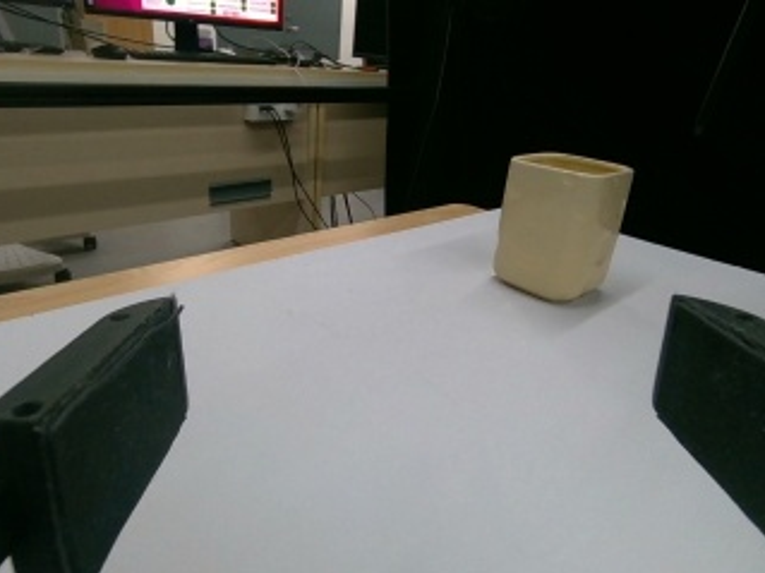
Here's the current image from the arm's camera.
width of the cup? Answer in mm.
96
